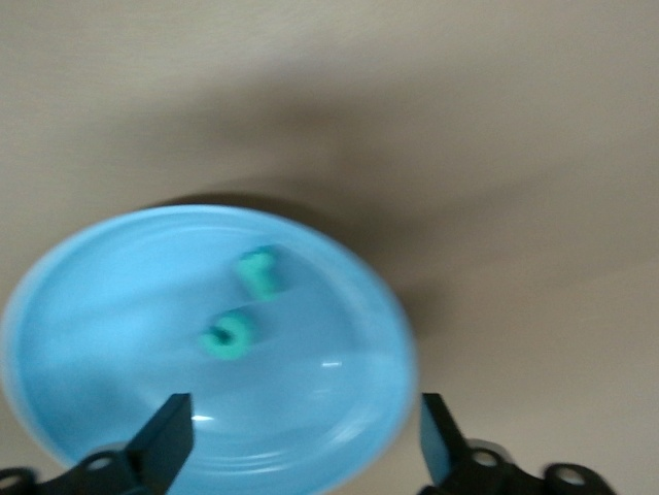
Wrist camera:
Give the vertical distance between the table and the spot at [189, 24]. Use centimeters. It's 0.0 cm up.
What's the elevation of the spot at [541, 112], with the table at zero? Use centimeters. Its height is 0.0 cm.
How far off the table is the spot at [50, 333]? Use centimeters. It's 1.5 cm up.
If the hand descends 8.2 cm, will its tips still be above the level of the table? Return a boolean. false
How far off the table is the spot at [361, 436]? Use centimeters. It's 1.9 cm up.
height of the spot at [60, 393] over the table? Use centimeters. Its height is 1.6 cm.
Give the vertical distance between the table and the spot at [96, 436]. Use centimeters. It's 1.6 cm up.
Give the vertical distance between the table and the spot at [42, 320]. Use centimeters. It's 1.7 cm up.
